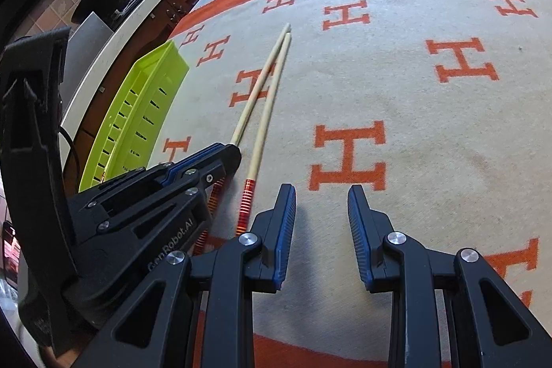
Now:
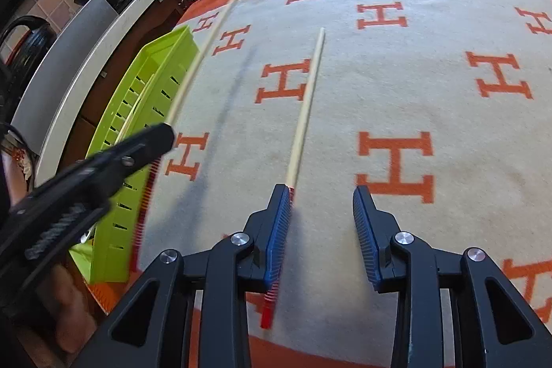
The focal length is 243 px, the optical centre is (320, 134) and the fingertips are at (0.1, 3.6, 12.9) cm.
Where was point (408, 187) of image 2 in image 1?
[360, 175]
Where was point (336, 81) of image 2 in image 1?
[298, 80]
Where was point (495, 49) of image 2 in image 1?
[458, 34]
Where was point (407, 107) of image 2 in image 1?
[362, 99]
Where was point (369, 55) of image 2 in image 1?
[330, 54]
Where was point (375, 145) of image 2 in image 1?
[329, 137]
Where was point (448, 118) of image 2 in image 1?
[402, 106]
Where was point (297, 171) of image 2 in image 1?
[258, 165]
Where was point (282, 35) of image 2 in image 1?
[256, 42]
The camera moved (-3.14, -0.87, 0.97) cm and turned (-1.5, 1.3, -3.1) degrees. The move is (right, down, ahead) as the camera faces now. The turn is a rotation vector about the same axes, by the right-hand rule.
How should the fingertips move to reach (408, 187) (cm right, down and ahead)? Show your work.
In image 1: (360, 175)
Lens distortion: too large to triangulate
Depth ≈ 12.9 cm
Right of the camera ≈ 5.0 cm
Down from the camera ≈ 3.0 cm
From the fingertips = (right, down, depth) - fingertips = (5.0, 3.0, 12.9) - (0.1, 3.6, 12.9) = (4.9, -0.6, 0.0) cm
Between the fingers? maybe
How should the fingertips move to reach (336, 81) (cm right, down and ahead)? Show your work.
In image 1: (298, 80)
Lens distortion: small
Without the rotation = (298, 80) rotated by (1.5, -1.3, 3.1) degrees = (295, 72)
Shift in x = 295 - 336 = -41 px
Pixels from centre = 295 - 320 = -25 px
Depth = (focal length · move right - pixels from centre · move ahead) / shift = (243 · (-3.14) - (-25) · 0.97) / (-41) = (-763.02 - (-24.25)) / (-41) = -738.77 / (-41) = 18.0 cm
Right of the camera = (x - centre x) · depth / focal length = (336 - 320) · 18.0 / 243 = 1.2 cm
Down from the camera = (y - centre y) · depth / focal length = (81 - 134) · 18.0 / 243 = -3.9 cm
From the fingertips = (right, down, depth) - fingertips = (1.2, -3.9, 18.0) - (0.1, 3.6, 12.9) = (1.1, -7.5, 5.1) cm
Between the fingers? no
